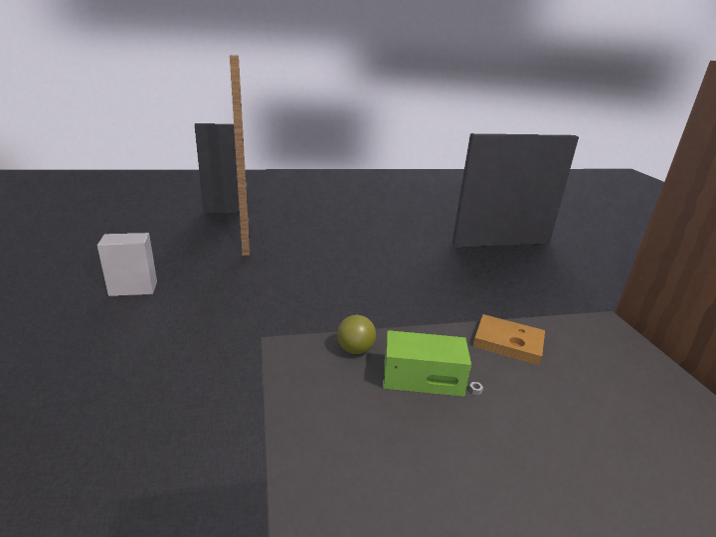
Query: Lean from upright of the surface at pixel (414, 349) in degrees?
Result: 90°
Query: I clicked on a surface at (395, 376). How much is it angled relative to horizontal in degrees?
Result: 90°
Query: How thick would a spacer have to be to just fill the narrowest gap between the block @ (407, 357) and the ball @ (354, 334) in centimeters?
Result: 2.4 centimetres
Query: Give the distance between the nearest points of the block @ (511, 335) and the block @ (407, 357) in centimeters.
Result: 7.6 centimetres
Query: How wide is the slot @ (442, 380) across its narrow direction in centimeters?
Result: 1.9 centimetres
